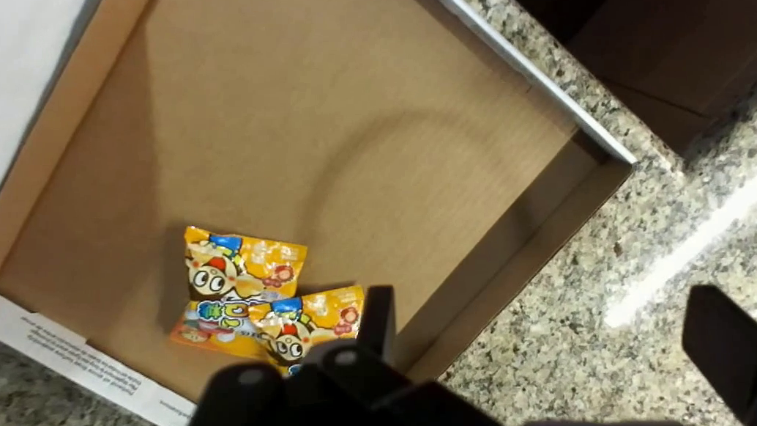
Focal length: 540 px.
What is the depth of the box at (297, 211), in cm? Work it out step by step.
Real span: about 33.9 cm
Edges: (57, 82), (491, 317)
Span in the image = sqrt((491 - 57)^2 + (317 - 82)^2) = 494 px
Depth = focal length * real span / span in the image = 540 * 33.9 / 494 = 37.1 cm
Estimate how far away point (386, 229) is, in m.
0.422
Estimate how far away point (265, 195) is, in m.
0.409
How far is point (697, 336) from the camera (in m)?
0.153
